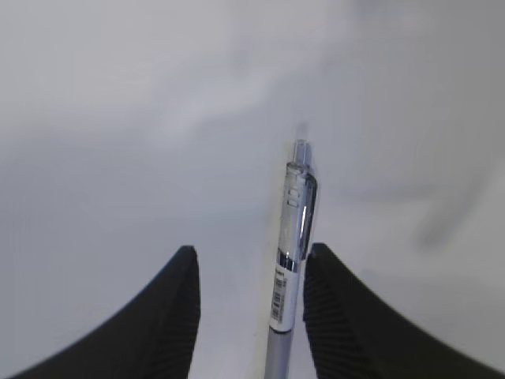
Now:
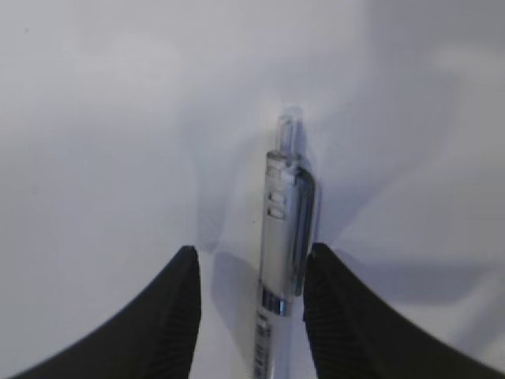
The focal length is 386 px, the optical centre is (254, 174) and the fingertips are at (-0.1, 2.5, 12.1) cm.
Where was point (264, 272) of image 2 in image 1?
[281, 242]
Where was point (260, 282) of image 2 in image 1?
[279, 249]
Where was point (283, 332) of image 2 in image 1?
[293, 283]
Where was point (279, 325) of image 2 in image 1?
[291, 278]
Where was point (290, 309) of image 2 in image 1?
[298, 268]
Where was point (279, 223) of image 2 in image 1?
[294, 209]
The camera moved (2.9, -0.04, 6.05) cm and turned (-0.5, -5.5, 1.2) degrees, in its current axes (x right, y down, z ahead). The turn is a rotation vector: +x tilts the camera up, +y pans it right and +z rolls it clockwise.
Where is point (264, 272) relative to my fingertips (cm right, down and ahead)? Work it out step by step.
Same point in image 1: (281, 242)
Lens distortion: small
Corrected for the turn = (281, 242) rotated by (0.5, 5.5, -1.2) degrees = (320, 238)
Shift in x = 320 - 264 = 56 px
Pixels from centre = 320 - 254 = 66 px
Depth = (focal length · move right - pixels from centre · move ahead) / shift = (386 · 2.9 - 66 · 6.05) / 56 = (1119.4 - 399.3) / 56 = 720.1 / 56 = 12.9 cm
Right of the camera = (x - centre x) · depth / focal length = (264 - 254) · 12.9 / 386 = 0.3 cm
Down from the camera = (y - centre y) · depth / focal length = (272 - 174) · 12.9 / 386 = 3.3 cm
From the fingertips = (right, down, depth) - fingertips = (0.3, 3.3, 12.9) - (-0.1, 2.5, 12.1) = (0.4, 0.8, 0.8) cm
Between the fingers? yes
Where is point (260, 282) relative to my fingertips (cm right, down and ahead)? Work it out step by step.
Same point in image 1: (279, 249)
Lens distortion: small
Corrected for the turn = (279, 249) rotated by (0.5, 5.5, -1.2) degrees = (318, 245)
Shift in x = 318 - 260 = 58 px
Pixels from centre = 318 - 254 = 64 px
Depth = (focal length · move right - pixels from centre · move ahead) / shift = (386 · 2.9 - 64 · 6.05) / 58 = (1119.4 - 387.2) / 58 = 732.2 / 58 = 12.6 cm
Right of the camera = (x - centre x) · depth / focal length = (260 - 254) · 12.6 / 386 = 0.2 cm
Down from the camera = (y - centre y) · depth / focal length = (282 - 174) · 12.6 / 386 = 3.5 cm
From the fingertips = (right, down, depth) - fingertips = (0.2, 3.5, 12.6) - (-0.1, 2.5, 12.1) = (0.3, 1.0, 0.5) cm
Between the fingers? maybe
